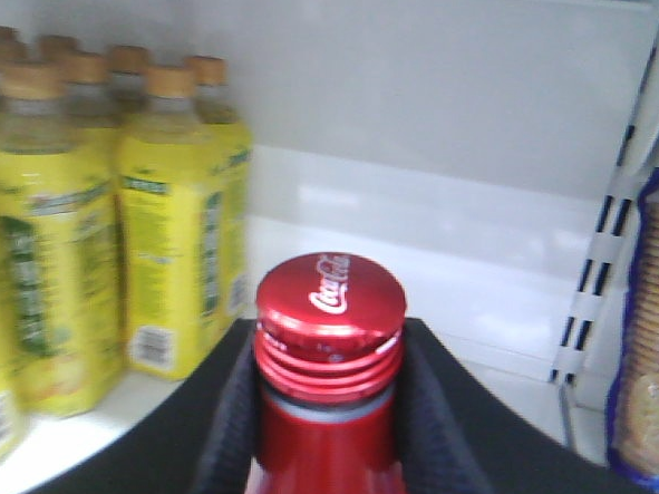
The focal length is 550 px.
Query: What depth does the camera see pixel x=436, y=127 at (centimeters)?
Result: 39.8 centimeters.
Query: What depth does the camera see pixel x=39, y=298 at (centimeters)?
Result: 31.8 centimeters.
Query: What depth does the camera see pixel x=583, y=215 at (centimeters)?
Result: 39.2 centimeters.
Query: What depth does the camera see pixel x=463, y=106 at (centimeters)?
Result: 38.6 centimeters.
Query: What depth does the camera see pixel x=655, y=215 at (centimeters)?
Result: 32.7 centimeters.
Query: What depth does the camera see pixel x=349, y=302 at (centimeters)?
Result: 9.4 centimeters.
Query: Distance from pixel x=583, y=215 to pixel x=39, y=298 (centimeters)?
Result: 35.9 centimeters.
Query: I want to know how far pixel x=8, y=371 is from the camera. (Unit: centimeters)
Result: 31.7 centimeters.
